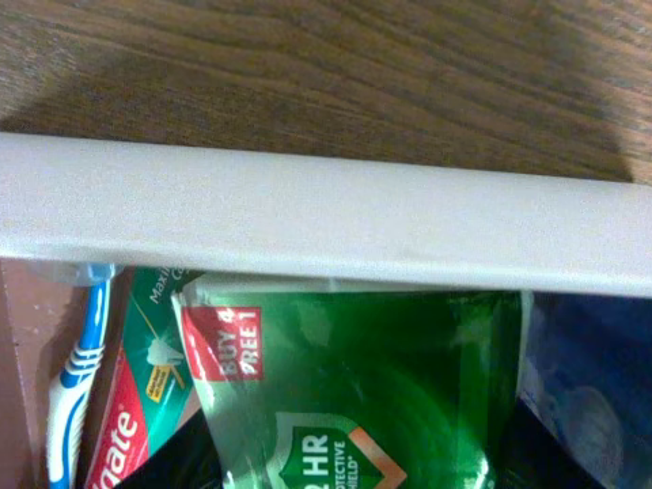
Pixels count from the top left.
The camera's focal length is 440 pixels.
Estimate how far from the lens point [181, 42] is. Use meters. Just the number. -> 0.117
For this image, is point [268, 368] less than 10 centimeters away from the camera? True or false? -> True
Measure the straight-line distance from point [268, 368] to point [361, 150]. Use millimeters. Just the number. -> 78
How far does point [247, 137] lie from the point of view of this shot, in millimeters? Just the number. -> 124
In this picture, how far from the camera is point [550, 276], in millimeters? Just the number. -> 40
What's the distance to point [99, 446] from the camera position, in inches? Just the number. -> 5.2
